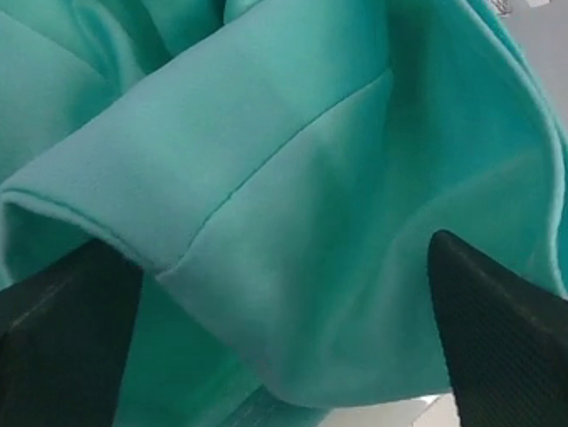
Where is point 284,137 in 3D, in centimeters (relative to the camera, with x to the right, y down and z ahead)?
(0.0, -1.6, 13.4)

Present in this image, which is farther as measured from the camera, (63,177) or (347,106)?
(347,106)

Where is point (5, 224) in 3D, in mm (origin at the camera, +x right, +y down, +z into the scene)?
(-49, 2, 116)

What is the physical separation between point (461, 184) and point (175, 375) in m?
0.075

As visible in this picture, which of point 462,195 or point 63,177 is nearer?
point 63,177

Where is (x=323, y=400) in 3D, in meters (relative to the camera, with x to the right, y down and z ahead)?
(0.008, 0.037, 0.136)

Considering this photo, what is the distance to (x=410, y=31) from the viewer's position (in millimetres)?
160

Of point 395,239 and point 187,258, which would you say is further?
point 395,239

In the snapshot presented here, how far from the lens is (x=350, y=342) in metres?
0.138

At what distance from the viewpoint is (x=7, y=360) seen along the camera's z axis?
8.2 cm

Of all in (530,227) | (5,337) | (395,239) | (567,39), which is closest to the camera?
(5,337)

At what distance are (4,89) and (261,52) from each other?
0.192 feet

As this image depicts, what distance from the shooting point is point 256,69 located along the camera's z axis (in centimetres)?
13.4

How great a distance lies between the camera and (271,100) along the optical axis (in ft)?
0.441

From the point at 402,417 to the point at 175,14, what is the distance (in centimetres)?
11.0

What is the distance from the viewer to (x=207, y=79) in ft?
0.421

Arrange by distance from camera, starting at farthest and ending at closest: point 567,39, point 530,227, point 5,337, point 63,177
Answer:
point 567,39 > point 530,227 > point 63,177 > point 5,337

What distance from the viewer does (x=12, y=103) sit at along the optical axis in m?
0.146

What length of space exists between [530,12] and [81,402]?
15.1cm

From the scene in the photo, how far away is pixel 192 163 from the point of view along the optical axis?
0.397 ft

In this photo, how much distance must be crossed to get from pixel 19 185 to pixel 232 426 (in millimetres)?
66

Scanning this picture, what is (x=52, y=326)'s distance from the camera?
0.318ft

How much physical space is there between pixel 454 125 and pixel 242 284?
0.207 feet
